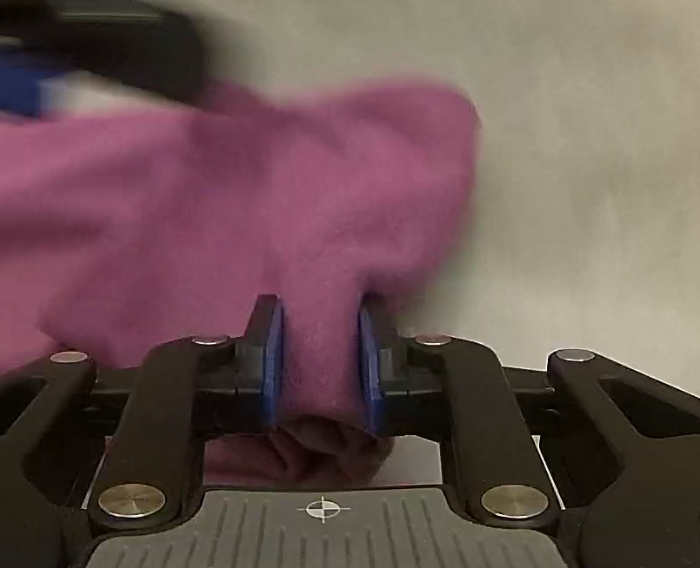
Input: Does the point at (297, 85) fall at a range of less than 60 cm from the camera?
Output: Yep.
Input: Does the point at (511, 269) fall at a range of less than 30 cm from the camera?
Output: Yep.
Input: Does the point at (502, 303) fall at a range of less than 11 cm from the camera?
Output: Nope.
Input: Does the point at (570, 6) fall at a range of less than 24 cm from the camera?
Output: Nope.
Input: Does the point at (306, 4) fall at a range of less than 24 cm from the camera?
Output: Nope.
